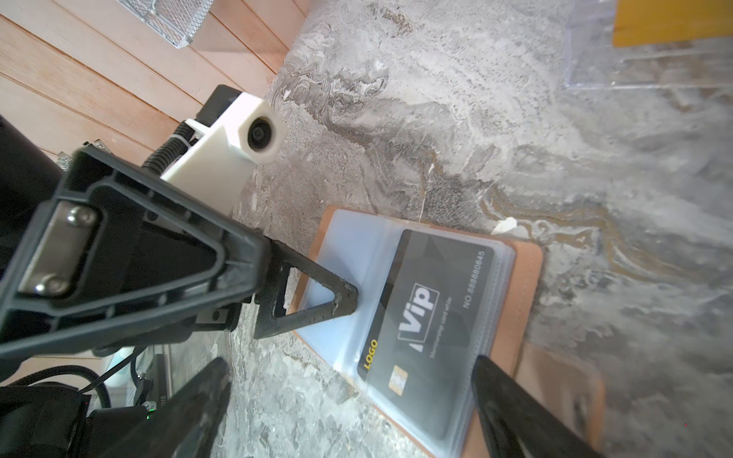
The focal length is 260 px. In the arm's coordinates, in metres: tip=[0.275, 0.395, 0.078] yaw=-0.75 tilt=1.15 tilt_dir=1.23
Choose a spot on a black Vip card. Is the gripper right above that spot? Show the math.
Black Vip card: at (424, 317)
Where the gripper would land: (416, 373)
Error right in the picture ~ 0.010 m
Error up in the picture ~ 0.024 m
Picture right, in the arm's axes = (cos(yaw), sin(yaw)) = (cos(-0.75), sin(-0.75)) = (0.732, -0.682)
Picture up, in the arm's axes = (-sin(yaw), cos(yaw)) = (0.682, 0.732)
Move = error right * picture right + error up * picture up = 0.010 * (0.732, -0.682) + 0.024 * (0.682, 0.732) = (0.024, 0.011) m
Target = tip + move = (0.275, 0.395) + (0.024, 0.011) = (0.299, 0.406) m
Distance to move = sqrt(0.024**2 + 0.011**2) = 0.026 m
Lined up (within 0.02 m)? 0.026 >= 0.02, so no
